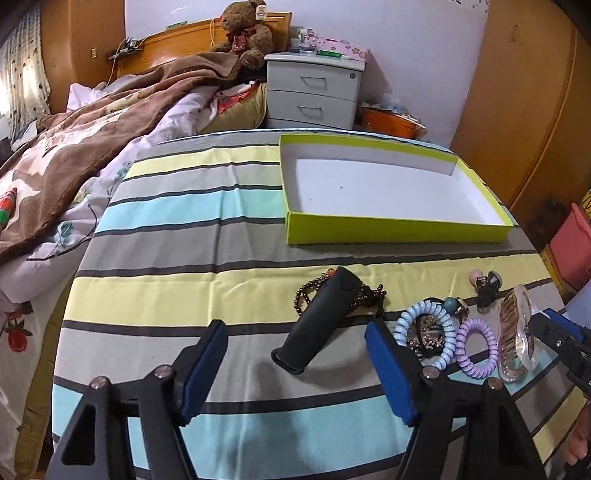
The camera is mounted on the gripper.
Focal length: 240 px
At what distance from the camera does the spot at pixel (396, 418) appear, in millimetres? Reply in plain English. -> From where the picture was taken, the spot at pixel (396, 418) is about 112 mm away.
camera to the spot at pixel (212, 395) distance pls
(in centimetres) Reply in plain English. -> Seen from the camera, the spot at pixel (212, 395) lies at a depth of 11.8 cm.
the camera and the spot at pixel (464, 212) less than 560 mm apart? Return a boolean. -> true
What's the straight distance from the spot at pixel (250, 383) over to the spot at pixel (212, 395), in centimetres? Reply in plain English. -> Between the spot at pixel (250, 383) and the spot at pixel (212, 395), the distance is 2.5 cm.
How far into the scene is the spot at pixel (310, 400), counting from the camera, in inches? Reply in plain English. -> Measured from the camera, the spot at pixel (310, 400) is 4.8 in away.
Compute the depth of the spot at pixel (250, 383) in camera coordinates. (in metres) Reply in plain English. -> The estimated depth of the spot at pixel (250, 383) from the camera is 0.126 m.
